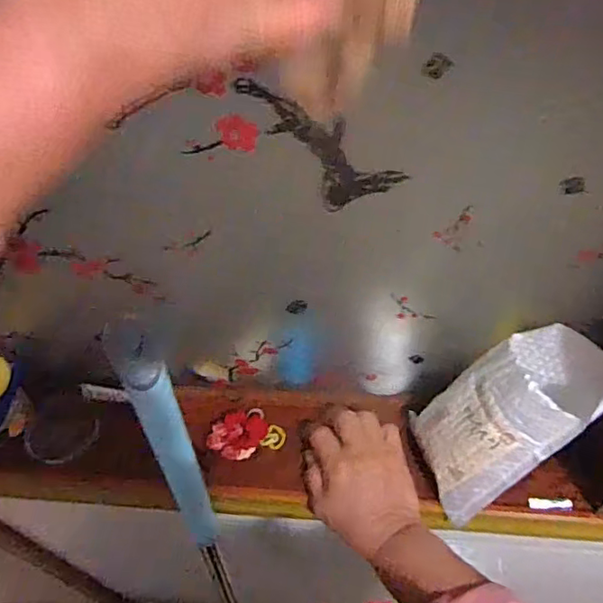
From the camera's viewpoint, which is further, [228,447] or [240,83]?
[228,447]

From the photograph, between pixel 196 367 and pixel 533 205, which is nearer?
pixel 533 205

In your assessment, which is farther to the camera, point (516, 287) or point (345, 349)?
point (345, 349)

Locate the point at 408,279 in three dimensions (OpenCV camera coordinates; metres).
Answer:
(0.112, -0.023, 0.589)

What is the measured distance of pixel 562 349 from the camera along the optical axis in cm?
51.8

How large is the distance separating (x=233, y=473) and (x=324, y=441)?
0.110 meters

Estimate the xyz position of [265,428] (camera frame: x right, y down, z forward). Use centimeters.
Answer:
(-4.1, 14.3, 63.3)

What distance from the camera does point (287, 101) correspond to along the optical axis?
351mm

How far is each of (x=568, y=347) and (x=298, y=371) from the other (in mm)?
277

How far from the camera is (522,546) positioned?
1.363m

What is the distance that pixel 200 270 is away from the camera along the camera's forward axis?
640 mm

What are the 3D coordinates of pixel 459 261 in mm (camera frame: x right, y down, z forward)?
(158, -40, 561)

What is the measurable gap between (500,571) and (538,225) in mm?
1171

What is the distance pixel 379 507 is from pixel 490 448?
0.120 m

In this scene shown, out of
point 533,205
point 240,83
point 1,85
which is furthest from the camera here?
point 533,205

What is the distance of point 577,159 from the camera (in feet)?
1.530

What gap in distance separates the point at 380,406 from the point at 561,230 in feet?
0.858

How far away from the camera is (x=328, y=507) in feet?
1.821

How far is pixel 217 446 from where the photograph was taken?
612 mm

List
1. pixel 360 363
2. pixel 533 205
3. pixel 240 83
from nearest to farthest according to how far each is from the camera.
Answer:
pixel 240 83
pixel 533 205
pixel 360 363

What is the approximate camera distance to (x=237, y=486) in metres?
0.602

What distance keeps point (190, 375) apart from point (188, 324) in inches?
2.27

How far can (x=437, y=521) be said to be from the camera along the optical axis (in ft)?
1.904
